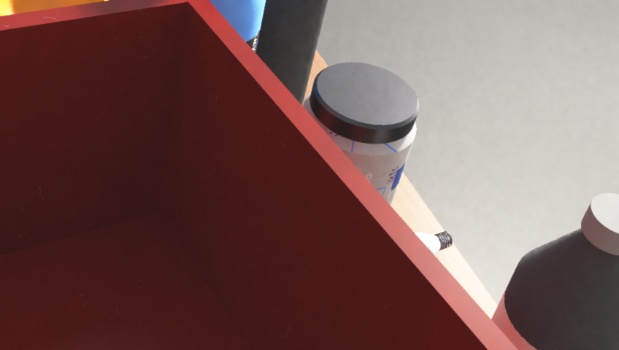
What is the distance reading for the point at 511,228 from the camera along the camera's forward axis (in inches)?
79.48

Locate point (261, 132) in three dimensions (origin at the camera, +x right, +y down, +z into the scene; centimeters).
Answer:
(-2.5, -2.3, 53.6)

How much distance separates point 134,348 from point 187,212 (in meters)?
0.096

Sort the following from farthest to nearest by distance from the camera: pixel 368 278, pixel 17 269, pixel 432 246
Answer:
pixel 432 246 > pixel 17 269 > pixel 368 278

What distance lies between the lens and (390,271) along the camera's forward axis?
1.523 ft

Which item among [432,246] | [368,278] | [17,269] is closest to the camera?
[368,278]

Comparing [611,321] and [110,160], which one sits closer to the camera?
[611,321]

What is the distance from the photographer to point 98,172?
0.623m

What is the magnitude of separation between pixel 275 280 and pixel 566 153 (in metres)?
1.794

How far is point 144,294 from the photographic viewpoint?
623 mm

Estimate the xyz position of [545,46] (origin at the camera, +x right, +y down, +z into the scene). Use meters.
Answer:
(0.608, -0.331, 2.591)

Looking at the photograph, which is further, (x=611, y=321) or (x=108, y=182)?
(x=108, y=182)

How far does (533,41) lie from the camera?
2.599m

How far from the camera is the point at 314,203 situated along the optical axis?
0.508m

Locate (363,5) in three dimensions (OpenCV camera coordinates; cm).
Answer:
(13.9, -43.2, 256.5)

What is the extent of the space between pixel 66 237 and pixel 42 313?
2.56 inches

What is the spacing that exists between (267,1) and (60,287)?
0.804 feet

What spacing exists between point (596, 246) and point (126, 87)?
28.0 cm

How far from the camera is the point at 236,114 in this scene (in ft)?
1.823

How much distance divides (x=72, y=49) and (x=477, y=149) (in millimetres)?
1720

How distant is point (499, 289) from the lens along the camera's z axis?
1.879 m

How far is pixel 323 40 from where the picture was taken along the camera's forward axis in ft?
7.886

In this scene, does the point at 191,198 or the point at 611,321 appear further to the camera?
the point at 191,198
